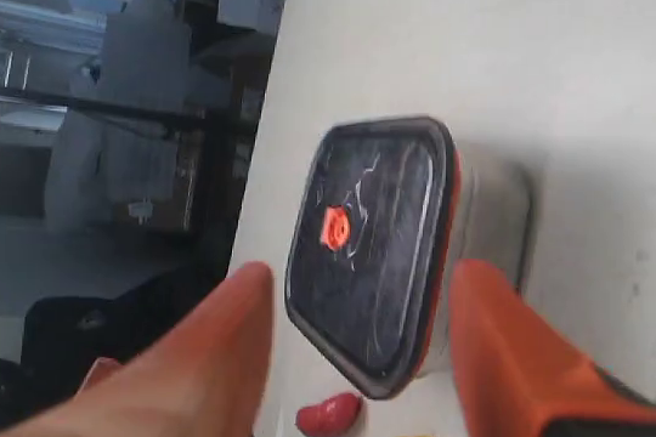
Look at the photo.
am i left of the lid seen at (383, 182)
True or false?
true
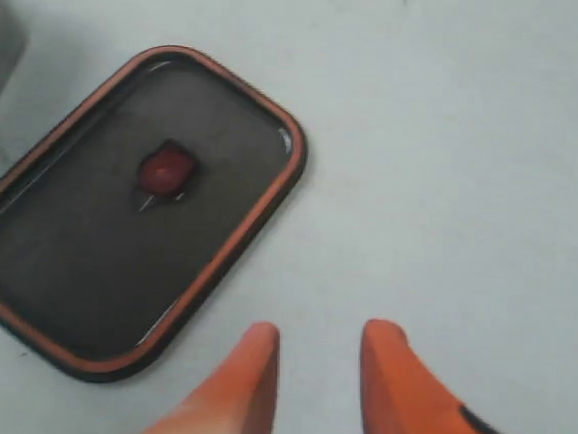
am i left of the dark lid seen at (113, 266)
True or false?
false
